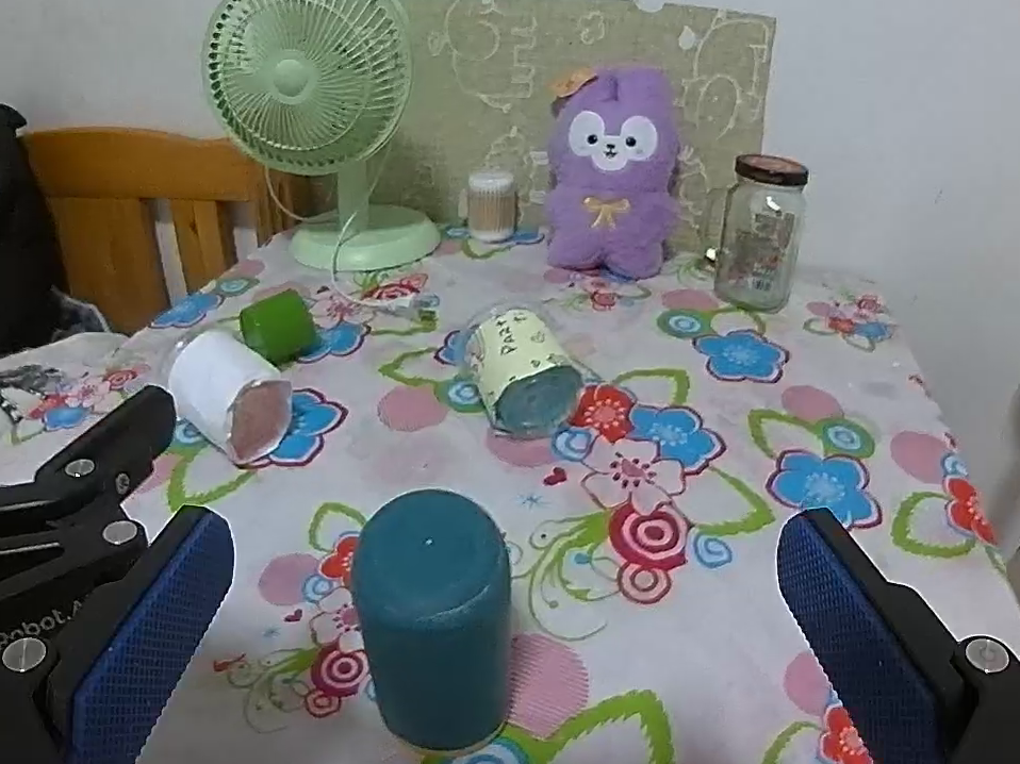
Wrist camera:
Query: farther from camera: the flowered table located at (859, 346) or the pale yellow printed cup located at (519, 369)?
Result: flowered table
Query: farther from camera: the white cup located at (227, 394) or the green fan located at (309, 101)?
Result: green fan
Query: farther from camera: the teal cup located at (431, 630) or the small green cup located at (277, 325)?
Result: small green cup
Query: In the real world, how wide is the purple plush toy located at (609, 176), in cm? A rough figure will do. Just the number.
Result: 14
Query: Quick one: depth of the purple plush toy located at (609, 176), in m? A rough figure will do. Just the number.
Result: 0.64
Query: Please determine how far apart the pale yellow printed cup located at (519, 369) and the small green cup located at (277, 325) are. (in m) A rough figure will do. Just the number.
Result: 0.21
